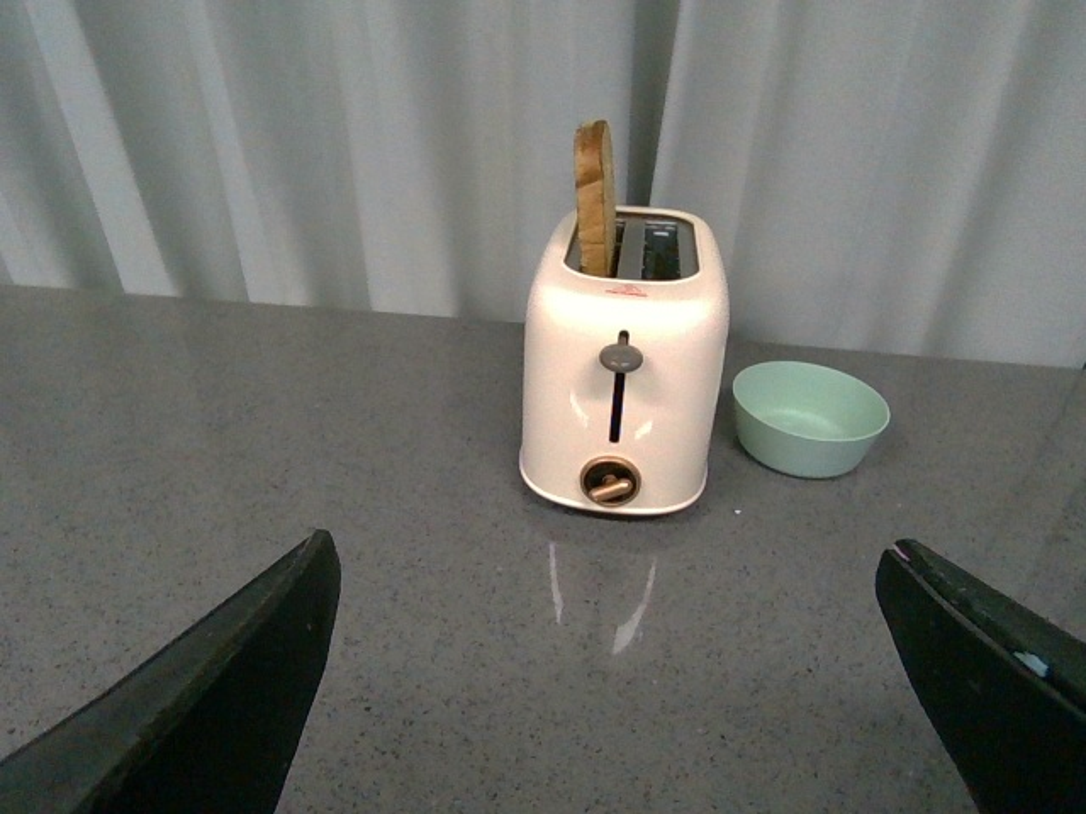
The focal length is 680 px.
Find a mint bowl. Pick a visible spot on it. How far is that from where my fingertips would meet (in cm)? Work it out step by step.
Where the fingertips would meet: pixel (601, 559), depth ≈ 10.2 cm
Mint bowl: pixel (808, 419), depth ≈ 59.0 cm
Forward = object depth − fingertip depth = 59.0 − 10.2 = 48.8 cm
Right of the fingertips ≈ 22.3 cm
Down from the fingertips ≈ -1.9 cm
Distance = √(forward² + right² + down²) = √(48.8² + 22.3² + (-1.9)²) = 53.7 cm
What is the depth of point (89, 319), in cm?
78.6
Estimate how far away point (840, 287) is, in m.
0.702
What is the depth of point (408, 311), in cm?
79.9
